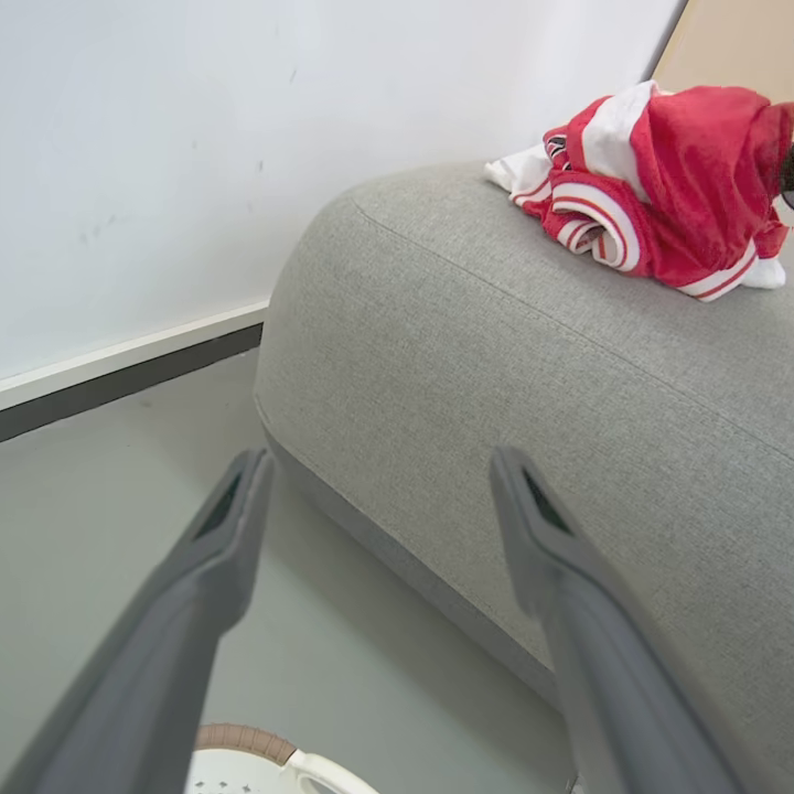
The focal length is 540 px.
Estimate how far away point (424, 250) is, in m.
0.37
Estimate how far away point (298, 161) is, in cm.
64.6
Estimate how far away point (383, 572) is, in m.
0.56
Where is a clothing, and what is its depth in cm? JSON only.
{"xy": [645, 183], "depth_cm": 31.9}
